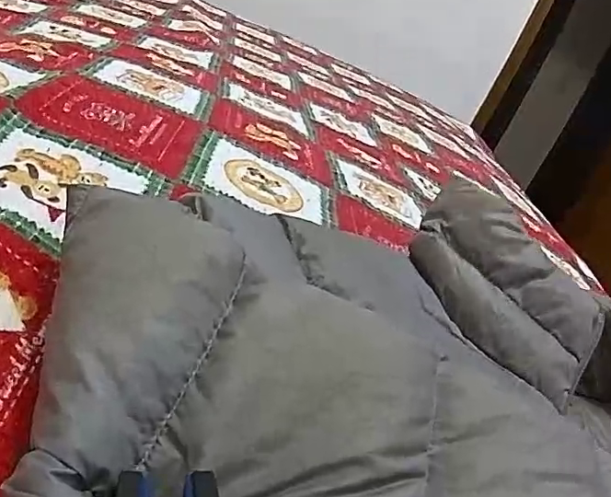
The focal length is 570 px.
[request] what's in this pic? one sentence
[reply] A grey padded jacket lies on a colourful patchwork-print cover, with a gripper's tips just visible at the bottom edge.
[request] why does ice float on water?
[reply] Ice is less dense than liquid water because its molecules spread out into an open crystal structure as it freezes.
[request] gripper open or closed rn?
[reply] Open, with a gap between the tips
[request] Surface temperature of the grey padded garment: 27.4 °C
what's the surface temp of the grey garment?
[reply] 27.4 °C
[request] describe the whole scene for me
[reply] A grey quilted puffer jacket is spread out on a surface covered with a red, white and green patchwork-print fabric featuring cartoon-like figures. Two dark gripper tips with some blue on them show at the bottom edge. Behind is a pale wall, with a dark area at the upper right.
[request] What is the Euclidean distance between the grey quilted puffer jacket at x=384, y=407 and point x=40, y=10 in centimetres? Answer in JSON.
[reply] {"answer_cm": 54.8}
